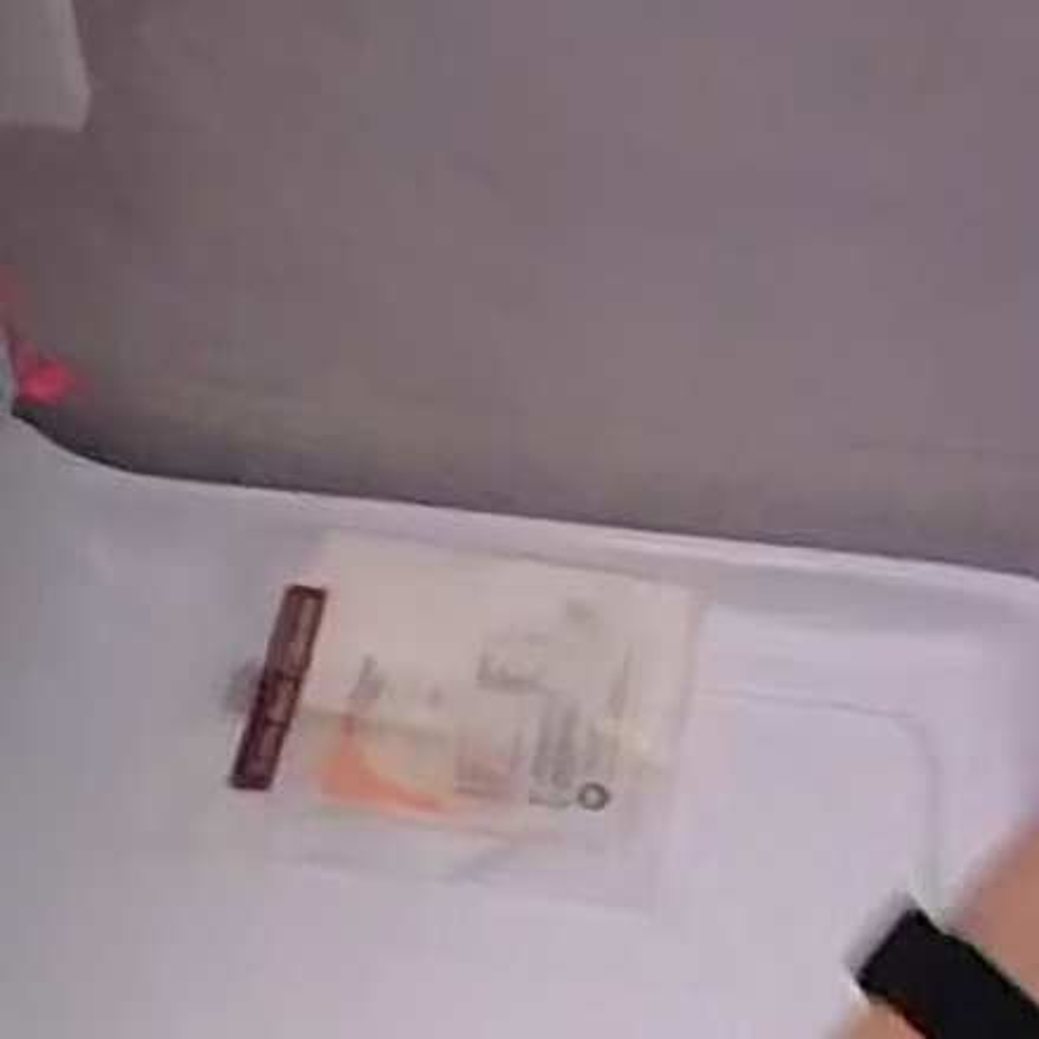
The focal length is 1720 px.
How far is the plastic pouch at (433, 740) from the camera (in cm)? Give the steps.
Opposite edges: (225, 681), (674, 752)
Physical size ~ 17.9 cm
Size in pixels = sqrt((674 - 225)**2 + (752 - 681)**2) = 455 px
Depth = focal length * physical size / size in pixels = 1720 * 17.9 / 455 = 67.7 cm
